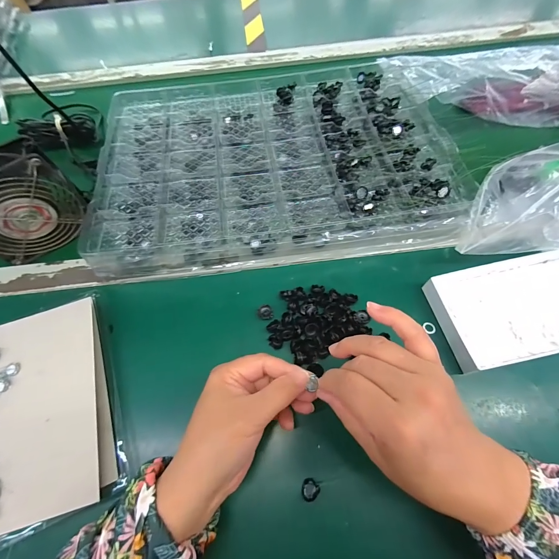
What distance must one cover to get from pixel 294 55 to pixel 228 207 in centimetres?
42.8

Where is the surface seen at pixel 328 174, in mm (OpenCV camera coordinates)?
(63, -136, 378)

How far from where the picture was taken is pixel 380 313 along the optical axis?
0.208 m

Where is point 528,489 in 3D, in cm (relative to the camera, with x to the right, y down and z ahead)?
(15.1, 12.7, 17.6)

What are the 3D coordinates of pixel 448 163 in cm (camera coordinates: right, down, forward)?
(21.0, -14.4, 36.0)

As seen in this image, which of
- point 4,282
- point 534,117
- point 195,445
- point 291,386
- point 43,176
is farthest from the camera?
point 534,117

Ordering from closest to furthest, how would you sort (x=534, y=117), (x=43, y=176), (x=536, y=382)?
(x=536, y=382) → (x=43, y=176) → (x=534, y=117)

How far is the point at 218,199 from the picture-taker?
363 millimetres

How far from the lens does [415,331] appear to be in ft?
0.640

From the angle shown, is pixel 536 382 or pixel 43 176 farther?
pixel 43 176

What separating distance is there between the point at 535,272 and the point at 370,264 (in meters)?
0.181

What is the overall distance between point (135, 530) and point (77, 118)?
1.874 ft

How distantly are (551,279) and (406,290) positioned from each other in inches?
6.38

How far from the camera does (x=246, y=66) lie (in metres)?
0.576

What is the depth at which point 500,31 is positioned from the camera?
588 mm

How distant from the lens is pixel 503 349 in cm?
29.4

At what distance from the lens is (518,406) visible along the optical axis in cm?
27.5

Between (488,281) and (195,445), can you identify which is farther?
(488,281)

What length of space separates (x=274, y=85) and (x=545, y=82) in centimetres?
42.0

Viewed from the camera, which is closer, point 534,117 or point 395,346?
point 395,346

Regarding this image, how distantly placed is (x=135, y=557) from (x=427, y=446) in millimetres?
185

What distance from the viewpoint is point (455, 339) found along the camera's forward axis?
28.5cm

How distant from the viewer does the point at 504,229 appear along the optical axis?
292 mm
